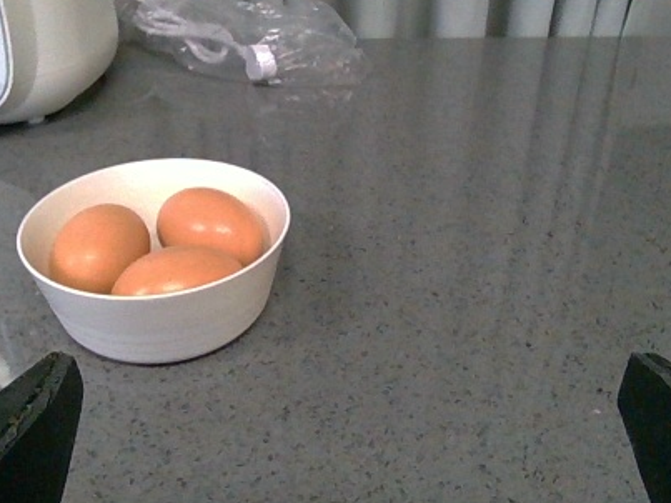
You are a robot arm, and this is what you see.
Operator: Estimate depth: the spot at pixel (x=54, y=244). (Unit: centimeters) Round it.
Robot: 28 cm
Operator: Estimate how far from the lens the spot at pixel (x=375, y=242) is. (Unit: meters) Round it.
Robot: 0.36 m
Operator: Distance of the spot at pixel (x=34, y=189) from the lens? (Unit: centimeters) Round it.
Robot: 40 cm
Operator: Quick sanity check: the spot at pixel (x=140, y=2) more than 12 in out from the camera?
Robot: yes
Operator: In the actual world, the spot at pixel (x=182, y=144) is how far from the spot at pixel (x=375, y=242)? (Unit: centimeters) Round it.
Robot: 18 cm
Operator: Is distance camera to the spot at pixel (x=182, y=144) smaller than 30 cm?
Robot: no
